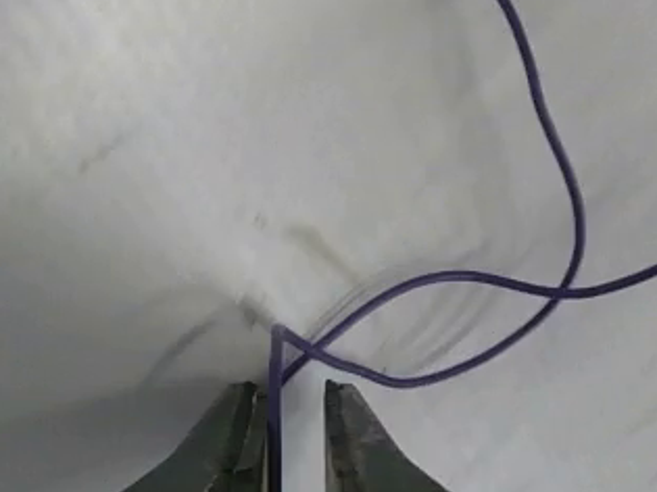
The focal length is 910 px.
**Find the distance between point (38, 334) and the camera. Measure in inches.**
It's about 5.4 inches away.

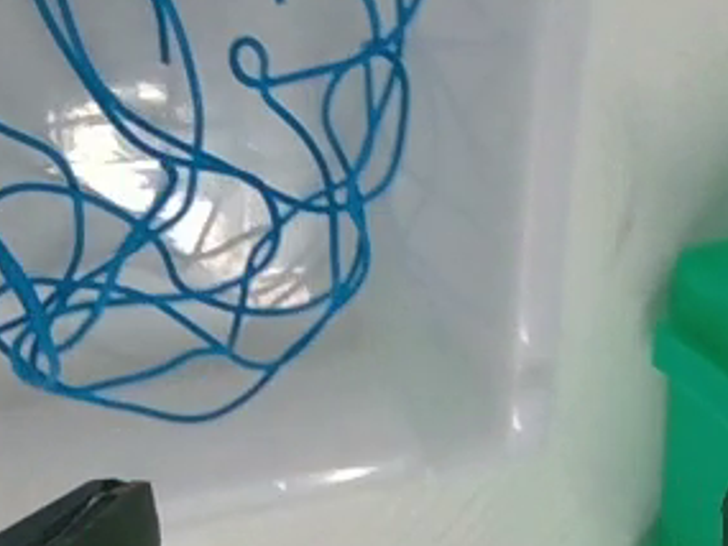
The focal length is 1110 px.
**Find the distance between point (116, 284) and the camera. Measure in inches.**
It's about 10.1 inches away.

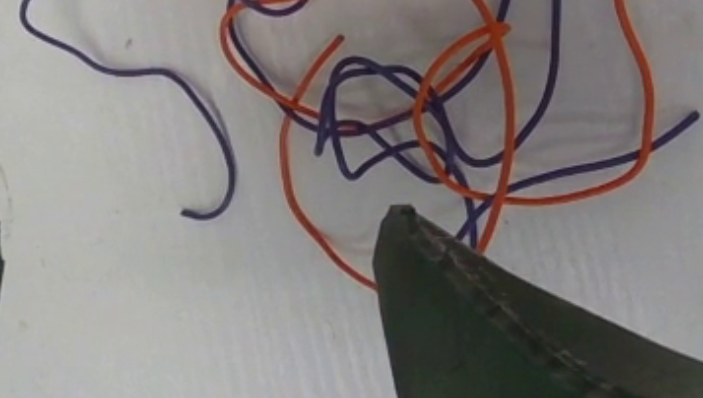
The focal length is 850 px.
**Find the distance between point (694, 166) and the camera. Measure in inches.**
It's about 8.2 inches away.

